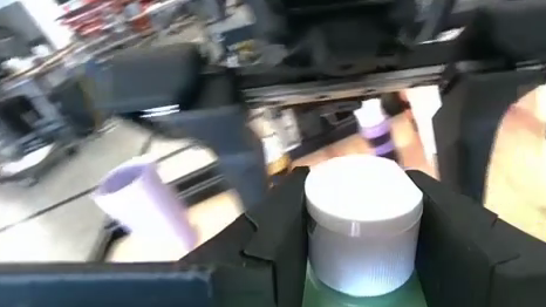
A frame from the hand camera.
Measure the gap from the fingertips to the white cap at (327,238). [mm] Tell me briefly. The white cap at (327,238) sits 29 mm from the gripper's fingertips.
